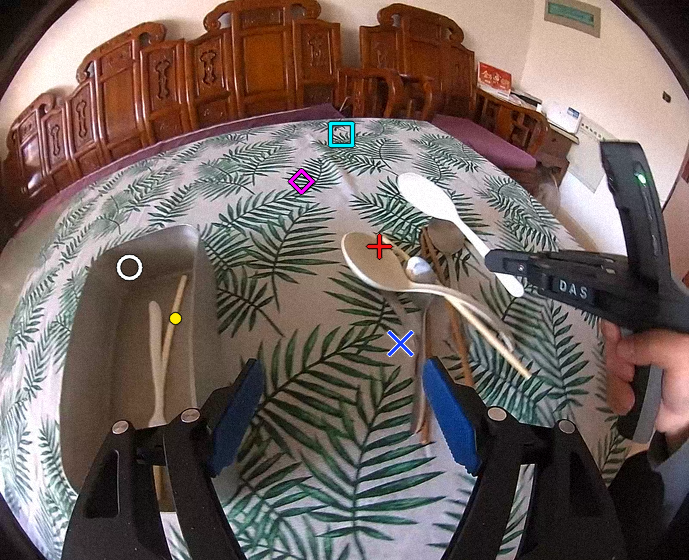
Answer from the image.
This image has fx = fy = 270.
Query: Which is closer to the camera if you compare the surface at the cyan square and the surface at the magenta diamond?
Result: The surface at the magenta diamond.
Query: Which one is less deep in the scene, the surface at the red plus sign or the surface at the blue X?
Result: The surface at the blue X.
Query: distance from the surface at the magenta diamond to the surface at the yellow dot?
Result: 235 mm.
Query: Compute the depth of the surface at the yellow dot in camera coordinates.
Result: 187 mm.
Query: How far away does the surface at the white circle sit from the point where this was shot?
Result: 184 mm.
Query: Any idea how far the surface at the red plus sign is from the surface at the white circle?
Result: 230 mm.
